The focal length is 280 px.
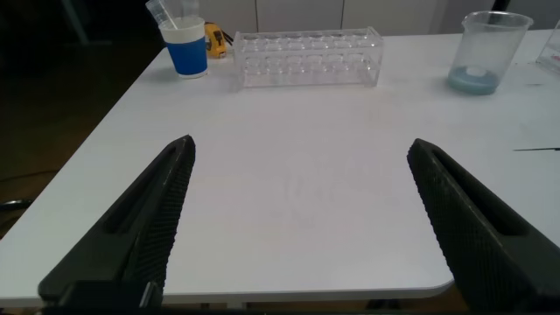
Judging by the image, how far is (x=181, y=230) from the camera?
0.269 meters

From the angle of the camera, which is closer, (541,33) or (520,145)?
(520,145)

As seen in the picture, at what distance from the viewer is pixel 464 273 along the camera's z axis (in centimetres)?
8.1

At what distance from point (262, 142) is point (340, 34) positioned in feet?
0.855

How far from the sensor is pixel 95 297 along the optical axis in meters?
0.058

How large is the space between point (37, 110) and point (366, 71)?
2.394 metres

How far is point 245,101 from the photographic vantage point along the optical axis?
45.2cm

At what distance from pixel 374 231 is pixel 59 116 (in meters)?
2.305

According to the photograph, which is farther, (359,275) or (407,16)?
(407,16)

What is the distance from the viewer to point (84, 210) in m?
0.294

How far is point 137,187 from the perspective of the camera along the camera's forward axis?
0.278 ft

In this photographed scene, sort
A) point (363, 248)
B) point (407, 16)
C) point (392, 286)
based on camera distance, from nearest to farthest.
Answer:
point (392, 286) < point (363, 248) < point (407, 16)

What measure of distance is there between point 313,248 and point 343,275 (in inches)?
1.29

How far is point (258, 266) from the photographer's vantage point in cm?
23.8

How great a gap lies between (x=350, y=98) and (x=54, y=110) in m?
2.286

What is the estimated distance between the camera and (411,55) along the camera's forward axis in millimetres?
563

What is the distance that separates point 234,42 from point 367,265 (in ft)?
1.257

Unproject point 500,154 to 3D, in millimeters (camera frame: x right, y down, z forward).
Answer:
(270, -3, 335)

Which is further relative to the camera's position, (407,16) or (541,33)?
(407,16)

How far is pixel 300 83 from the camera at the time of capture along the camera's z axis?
1.583 feet

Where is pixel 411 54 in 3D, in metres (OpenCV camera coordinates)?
(0.276, -0.205, 0.566)

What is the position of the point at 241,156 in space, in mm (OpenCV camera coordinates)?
(-42, 0, 350)

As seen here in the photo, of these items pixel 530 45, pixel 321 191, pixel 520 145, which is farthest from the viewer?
pixel 530 45
